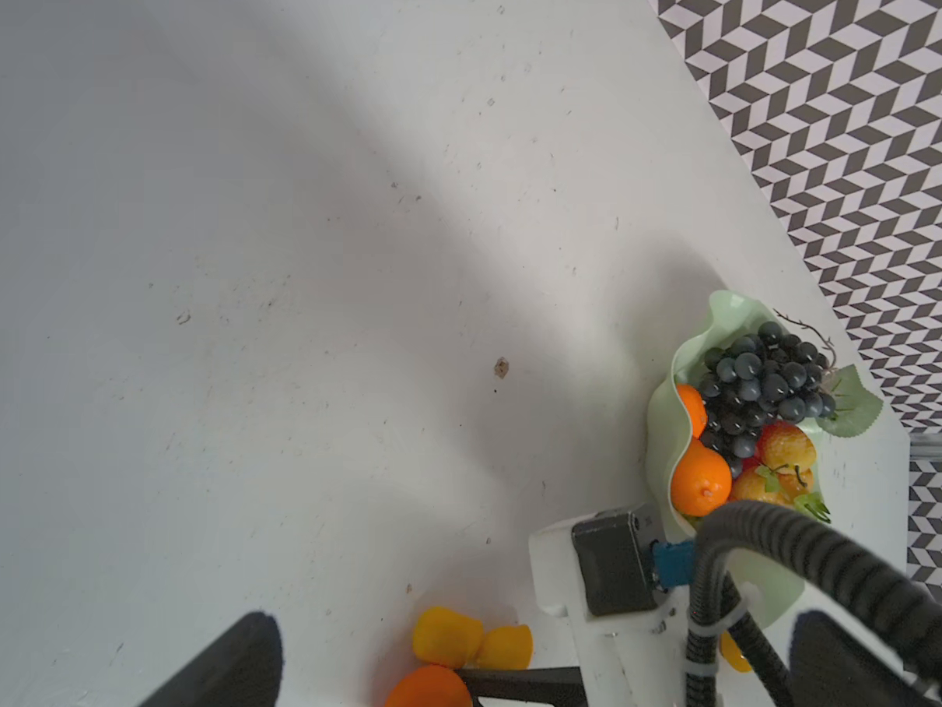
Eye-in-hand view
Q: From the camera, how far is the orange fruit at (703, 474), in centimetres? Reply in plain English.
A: Close to 33.4 cm.
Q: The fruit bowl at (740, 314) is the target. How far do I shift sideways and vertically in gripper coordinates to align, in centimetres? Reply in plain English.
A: Move 18.1 cm right and 8.8 cm down.
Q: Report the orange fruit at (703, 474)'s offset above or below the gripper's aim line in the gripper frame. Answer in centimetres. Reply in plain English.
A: Shift 14.2 cm down.
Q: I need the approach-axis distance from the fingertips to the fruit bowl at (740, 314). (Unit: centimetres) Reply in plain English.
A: Around 30.3 cm to go.
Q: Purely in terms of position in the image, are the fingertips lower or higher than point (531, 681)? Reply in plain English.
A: The fingertips are higher in the image.
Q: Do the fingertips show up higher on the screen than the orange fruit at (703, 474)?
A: No.
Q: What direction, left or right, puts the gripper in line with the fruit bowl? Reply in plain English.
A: The fruit bowl? right.
